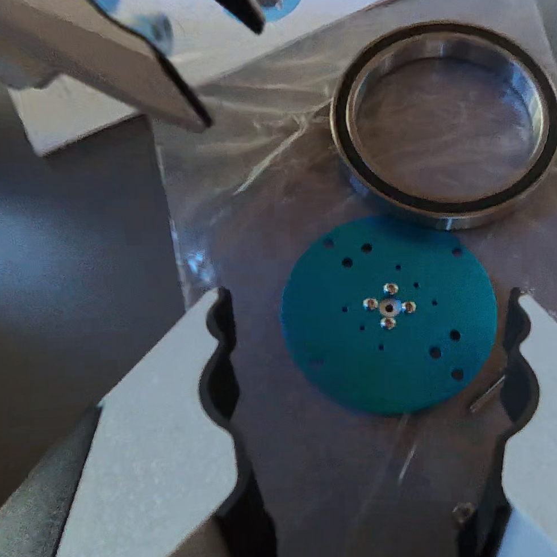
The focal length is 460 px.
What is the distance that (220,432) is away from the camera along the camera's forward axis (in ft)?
0.274

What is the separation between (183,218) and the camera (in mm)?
205

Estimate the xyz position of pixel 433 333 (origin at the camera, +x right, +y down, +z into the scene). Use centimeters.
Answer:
(5.7, 2.0, 15.8)

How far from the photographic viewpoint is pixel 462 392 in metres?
0.154

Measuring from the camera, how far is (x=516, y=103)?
0.192 m

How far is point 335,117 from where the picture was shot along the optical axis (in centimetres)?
19.6

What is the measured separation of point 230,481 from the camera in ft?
0.240

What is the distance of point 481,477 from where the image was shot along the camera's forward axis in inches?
5.57

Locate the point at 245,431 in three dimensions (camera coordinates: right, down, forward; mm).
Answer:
(-11, 56, 167)

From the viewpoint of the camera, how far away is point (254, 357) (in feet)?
0.577

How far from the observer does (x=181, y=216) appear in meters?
0.205
